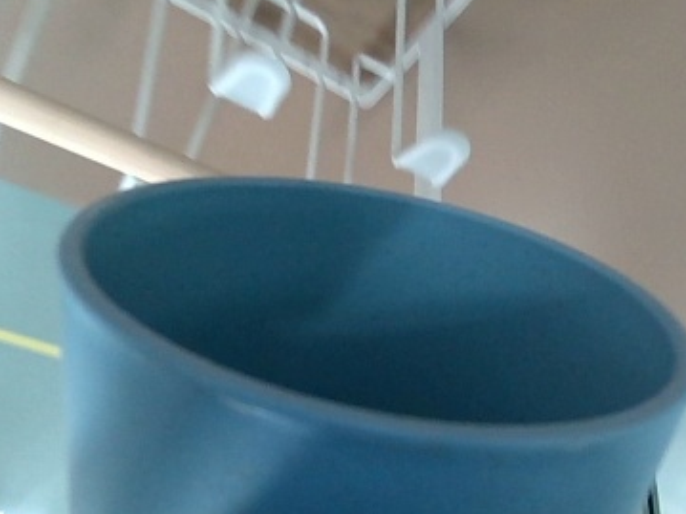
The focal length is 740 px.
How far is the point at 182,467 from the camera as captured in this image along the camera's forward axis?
0.074 metres

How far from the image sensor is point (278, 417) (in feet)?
0.223

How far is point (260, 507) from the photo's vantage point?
7.2 cm

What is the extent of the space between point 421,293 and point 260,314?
30 mm

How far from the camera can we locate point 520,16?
404 millimetres

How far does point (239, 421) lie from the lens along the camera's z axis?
6.9 centimetres

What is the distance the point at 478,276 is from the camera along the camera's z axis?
0.132 metres

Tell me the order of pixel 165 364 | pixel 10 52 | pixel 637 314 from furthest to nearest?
1. pixel 10 52
2. pixel 637 314
3. pixel 165 364

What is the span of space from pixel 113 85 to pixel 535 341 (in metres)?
0.399

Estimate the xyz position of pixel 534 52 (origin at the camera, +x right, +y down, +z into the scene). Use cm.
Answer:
(10.8, -11.5, 42.3)

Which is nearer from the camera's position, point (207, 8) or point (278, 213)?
point (278, 213)

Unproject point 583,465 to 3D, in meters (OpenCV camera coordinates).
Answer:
(0.025, 0.022, 0.075)

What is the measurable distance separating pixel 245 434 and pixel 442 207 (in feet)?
0.239

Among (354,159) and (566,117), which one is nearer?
(566,117)

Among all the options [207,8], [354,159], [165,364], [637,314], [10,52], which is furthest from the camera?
[354,159]

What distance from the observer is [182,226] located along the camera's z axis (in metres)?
0.116

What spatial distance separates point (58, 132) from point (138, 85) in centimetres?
22.1

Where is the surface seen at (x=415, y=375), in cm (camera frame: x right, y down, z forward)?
(1.4, 2.3, 14.1)

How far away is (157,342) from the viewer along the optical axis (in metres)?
0.073

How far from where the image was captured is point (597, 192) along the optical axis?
52.1 cm

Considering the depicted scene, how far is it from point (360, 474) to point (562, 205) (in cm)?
49.9

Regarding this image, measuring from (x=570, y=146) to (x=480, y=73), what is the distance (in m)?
0.090

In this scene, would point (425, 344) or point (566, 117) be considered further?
point (566, 117)
